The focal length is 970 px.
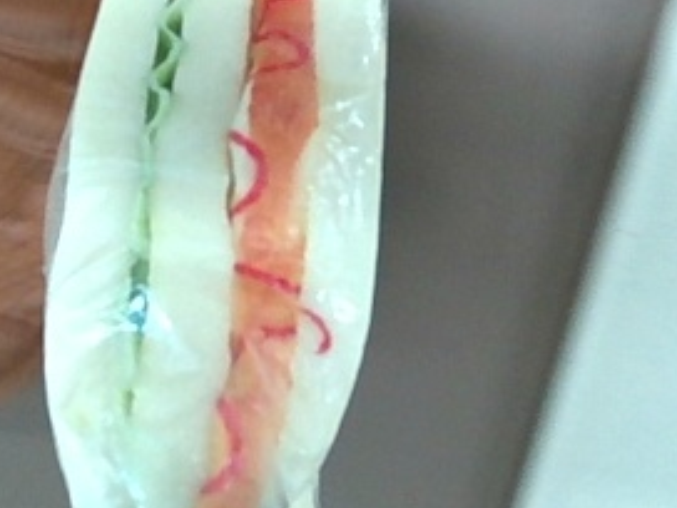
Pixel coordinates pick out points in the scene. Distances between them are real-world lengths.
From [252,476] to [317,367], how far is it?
0.054ft

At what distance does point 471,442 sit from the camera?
1.158 ft

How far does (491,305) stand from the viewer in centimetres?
33.2

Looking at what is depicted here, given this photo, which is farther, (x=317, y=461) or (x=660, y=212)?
(x=660, y=212)

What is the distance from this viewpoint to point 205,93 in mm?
141

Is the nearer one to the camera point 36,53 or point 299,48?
point 299,48

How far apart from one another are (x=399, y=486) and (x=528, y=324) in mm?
79

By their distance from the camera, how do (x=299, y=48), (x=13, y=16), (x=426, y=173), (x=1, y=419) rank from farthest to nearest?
(x=1, y=419)
(x=426, y=173)
(x=13, y=16)
(x=299, y=48)

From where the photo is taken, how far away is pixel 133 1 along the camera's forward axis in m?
0.15

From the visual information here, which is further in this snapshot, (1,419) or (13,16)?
(1,419)

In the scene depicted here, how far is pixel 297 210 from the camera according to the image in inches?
5.29

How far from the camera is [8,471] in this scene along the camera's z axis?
36.7 centimetres

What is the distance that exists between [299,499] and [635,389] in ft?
0.75

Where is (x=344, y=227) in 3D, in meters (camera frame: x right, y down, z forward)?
(0.001, -0.004, 0.135)

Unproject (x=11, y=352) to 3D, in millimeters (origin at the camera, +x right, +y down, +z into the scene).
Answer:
(-97, 29, 281)

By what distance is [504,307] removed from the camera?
0.33 m

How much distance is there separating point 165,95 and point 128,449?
0.05 m

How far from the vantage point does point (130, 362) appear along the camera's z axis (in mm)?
126

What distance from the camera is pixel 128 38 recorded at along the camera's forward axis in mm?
147

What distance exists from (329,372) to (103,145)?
46 mm

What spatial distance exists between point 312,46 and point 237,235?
0.114 ft

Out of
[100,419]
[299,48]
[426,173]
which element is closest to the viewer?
[100,419]

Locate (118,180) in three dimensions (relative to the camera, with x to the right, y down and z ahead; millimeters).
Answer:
(-31, -10, 134)
